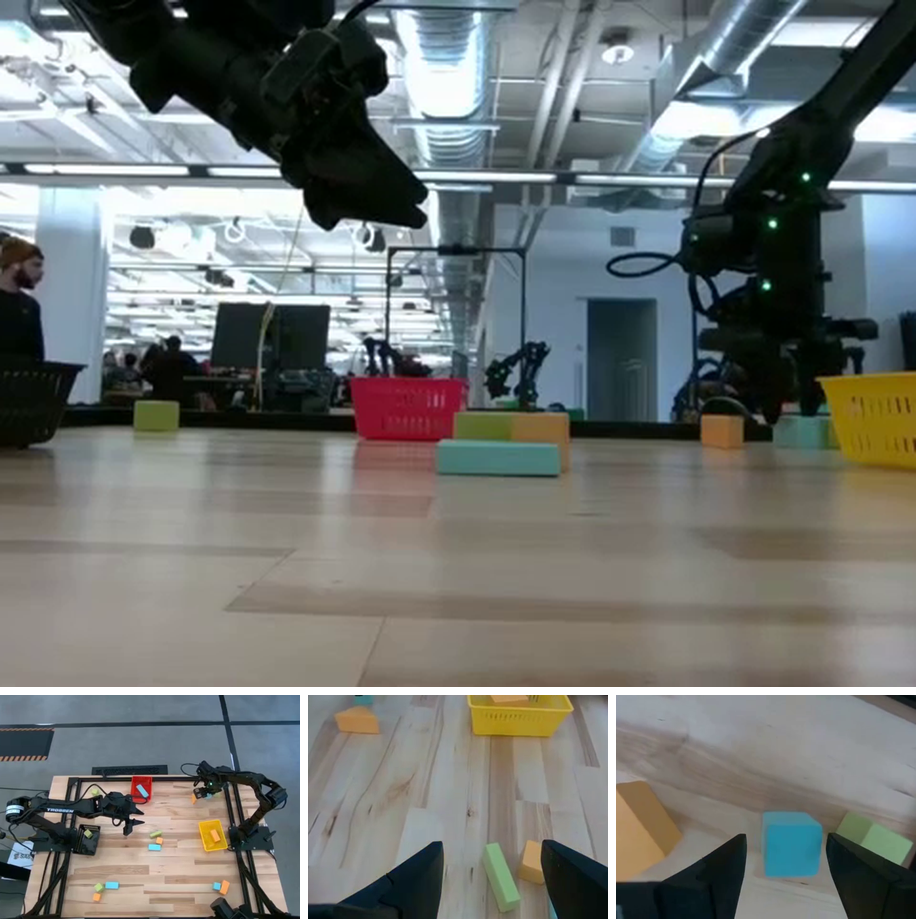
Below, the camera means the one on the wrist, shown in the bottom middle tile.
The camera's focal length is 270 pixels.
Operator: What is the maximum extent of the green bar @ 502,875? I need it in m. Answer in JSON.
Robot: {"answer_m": 0.065}
